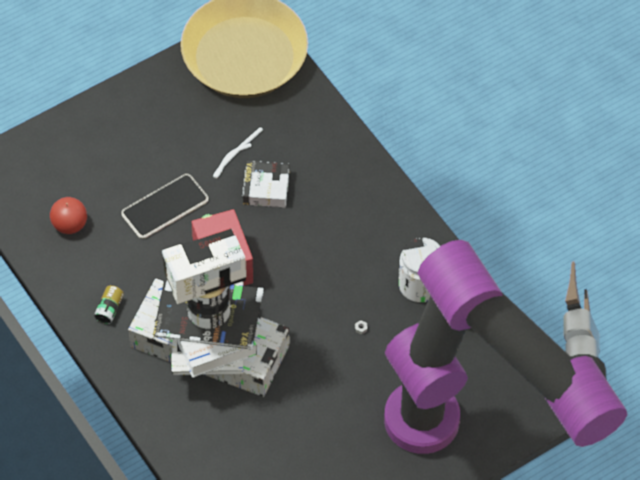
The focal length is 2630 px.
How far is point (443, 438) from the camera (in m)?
4.529
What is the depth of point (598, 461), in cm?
553.5
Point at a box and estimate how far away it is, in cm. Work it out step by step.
Position in the image: (204, 265)
Edge pixels: (166, 278), (242, 253)
Size in the image = sqrt((242 - 166)^2 + (278 - 253)^2) = 80 px
Actual size: about 13.8 cm
Depth = focal length * actual size / size in the image = 2630 * 13.8 / 80 = 453.7 cm
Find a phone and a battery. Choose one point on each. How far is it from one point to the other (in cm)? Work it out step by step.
Phone: at (164, 206), depth: about 481.3 cm
Battery: at (108, 304), depth: about 467.2 cm
Gap across the image: about 19.8 cm
Depth gap = 481.3 - 467.2 = 14.1 cm
Straight-line distance = sqrt(gap across the image^2 + depth gap^2) = sqrt(19.8^2 + 14.1^2) = 24.3 cm
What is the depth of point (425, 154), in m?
5.954
